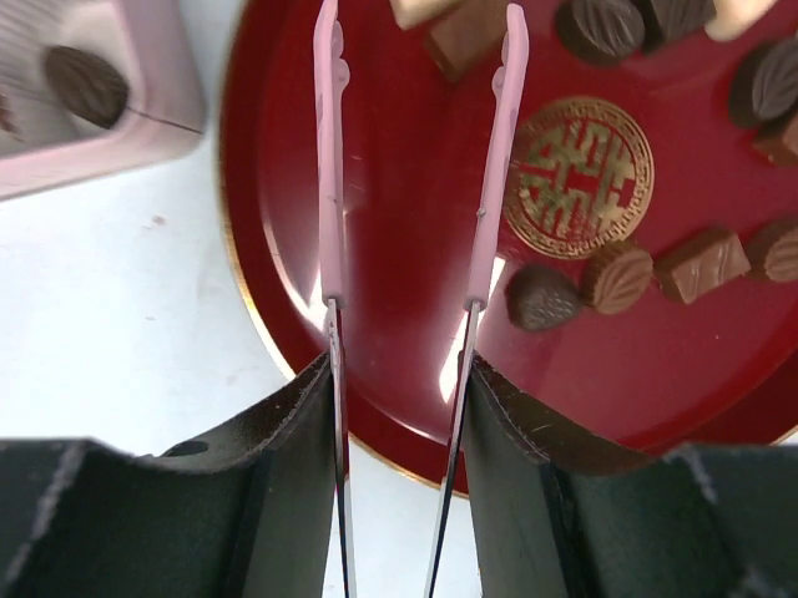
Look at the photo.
Q: Would a person facing the camera need to reach to their right to get the brown chunk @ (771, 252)?
A: no
Q: If the robot was trying to centre the brown chunk, did its aim overshoot to the right?
A: no
Q: Gust hitting the red plate @ (655, 376) on its outward-facing side: would it move right or left in the photo?
A: left
